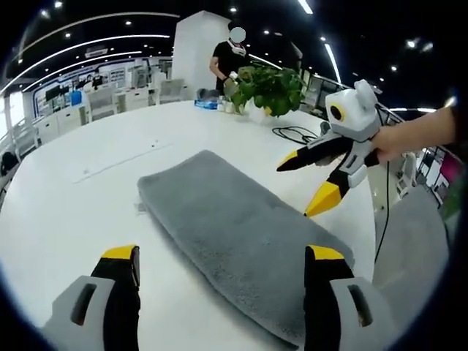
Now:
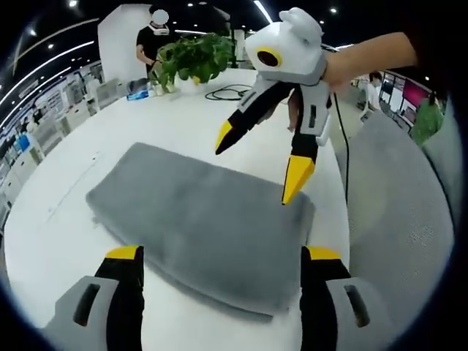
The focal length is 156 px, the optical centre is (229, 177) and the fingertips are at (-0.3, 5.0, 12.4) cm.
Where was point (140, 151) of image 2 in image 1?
[208, 158]
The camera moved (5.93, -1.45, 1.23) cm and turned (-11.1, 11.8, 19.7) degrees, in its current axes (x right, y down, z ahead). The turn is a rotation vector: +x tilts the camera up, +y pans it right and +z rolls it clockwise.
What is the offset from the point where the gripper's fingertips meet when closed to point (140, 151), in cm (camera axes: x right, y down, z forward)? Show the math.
Match in image 1: (208, 158)
Lens distortion: too large to triangulate
Depth by eye: about 27.9 cm
Right of the camera: about -18.3 cm
Down from the camera: about -5.5 cm
Offset = (right, down, depth) - fingertips = (-18.3, -5.5, 27.9) - (-0.3, 5.0, 12.4) = (-18.0, -10.5, 15.5) cm
If I closed now, would that point be between the fingertips? no
